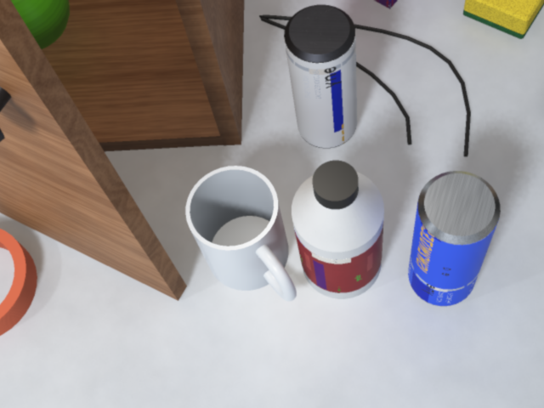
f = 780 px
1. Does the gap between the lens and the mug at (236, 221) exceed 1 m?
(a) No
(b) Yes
a
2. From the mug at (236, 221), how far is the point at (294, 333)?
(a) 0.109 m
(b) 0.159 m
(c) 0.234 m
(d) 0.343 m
a
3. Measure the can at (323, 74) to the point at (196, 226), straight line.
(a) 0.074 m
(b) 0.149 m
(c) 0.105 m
b
